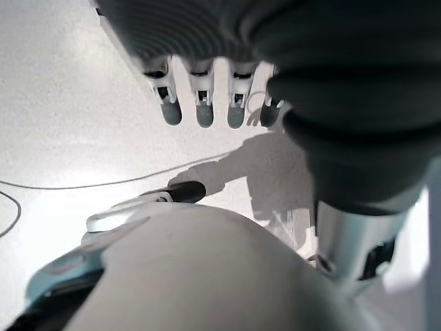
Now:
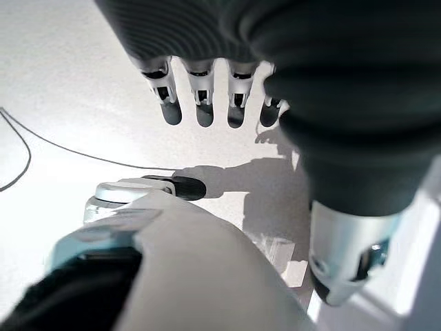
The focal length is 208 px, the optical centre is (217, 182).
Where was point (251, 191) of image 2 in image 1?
[250, 173]
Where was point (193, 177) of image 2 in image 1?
[189, 180]
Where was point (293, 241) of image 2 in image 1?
[306, 208]
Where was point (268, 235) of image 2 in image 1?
[280, 211]
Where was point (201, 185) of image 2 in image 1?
[199, 186]
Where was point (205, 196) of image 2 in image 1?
[206, 194]
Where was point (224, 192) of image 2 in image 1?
[225, 184]
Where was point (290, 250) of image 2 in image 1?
[307, 217]
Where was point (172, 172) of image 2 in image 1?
[167, 182]
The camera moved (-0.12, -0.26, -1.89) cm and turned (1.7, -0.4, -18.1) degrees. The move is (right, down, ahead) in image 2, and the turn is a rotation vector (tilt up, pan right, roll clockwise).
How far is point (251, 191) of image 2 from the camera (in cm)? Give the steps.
In image 1: (250, 173)
Lens distortion: small
Corrected for the turn = (250, 173) rotated by (-1.7, 0.4, 18.1) degrees = (252, 190)
Parallax in x = 252 - 251 = 1 px, too small to triangulate
Depth by eye: about 71.9 cm
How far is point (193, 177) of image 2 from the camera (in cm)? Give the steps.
In image 1: (189, 180)
Lens distortion: small
Corrected for the turn = (189, 180) rotated by (-1.7, 0.4, 18.1) degrees = (192, 178)
Parallax in x = 192 - 193 = -1 px, too small to triangulate
Depth by eye: about 67.6 cm
